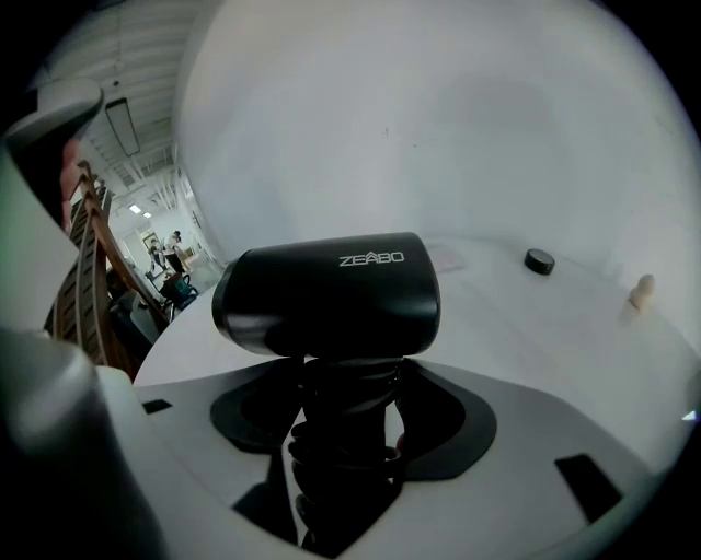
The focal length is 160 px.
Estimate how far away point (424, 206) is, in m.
0.305
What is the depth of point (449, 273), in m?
0.204
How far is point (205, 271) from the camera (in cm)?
316.2
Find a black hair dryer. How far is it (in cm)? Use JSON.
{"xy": [328, 293], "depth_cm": 8.1}
